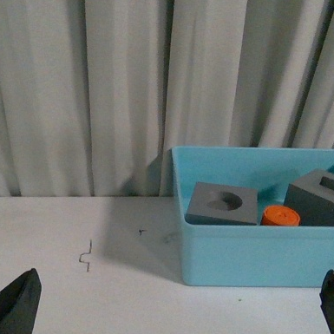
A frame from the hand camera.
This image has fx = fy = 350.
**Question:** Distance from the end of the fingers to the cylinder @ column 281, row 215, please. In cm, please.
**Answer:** 41.3 cm

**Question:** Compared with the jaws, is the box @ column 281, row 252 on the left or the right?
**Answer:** right

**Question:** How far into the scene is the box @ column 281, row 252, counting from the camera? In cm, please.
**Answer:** 41.7 cm

